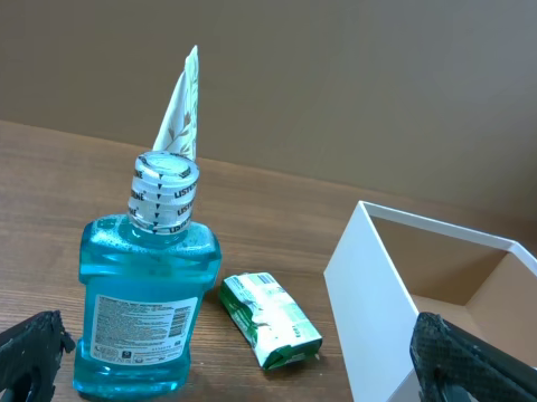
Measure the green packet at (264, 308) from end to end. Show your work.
Physical size ≈ 8.7 cm
Endpoints: (244, 274), (296, 360)
Size in the image = sqrt((296 - 244)^2 + (360 - 274)^2) = 100 px
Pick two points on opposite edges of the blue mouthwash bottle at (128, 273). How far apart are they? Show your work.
Physical size ≈ 7.1 cm
Endpoints: (80, 271), (215, 279)
Size in the image = sqrt((215 - 80)^2 + (279 - 271)^2) = 135 px
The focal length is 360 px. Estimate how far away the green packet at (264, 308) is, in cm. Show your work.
Depth = focal length * physical size / size in the image = 360 * 8.7 / 100 = 31.3 cm
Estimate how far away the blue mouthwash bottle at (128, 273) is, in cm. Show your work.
Depth = focal length * physical size / size in the image = 360 * 7.1 / 135 = 18.9 cm
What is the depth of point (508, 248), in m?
0.39
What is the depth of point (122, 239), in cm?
18.2
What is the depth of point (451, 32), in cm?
54.7
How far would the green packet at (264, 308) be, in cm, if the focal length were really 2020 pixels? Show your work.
Depth = focal length * physical size / size in the image = 2020 * 8.7 / 100 = 175.7 cm
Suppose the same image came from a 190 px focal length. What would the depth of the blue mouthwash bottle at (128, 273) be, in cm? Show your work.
Depth = focal length * physical size / size in the image = 190 * 7.1 / 135 = 10.0 cm
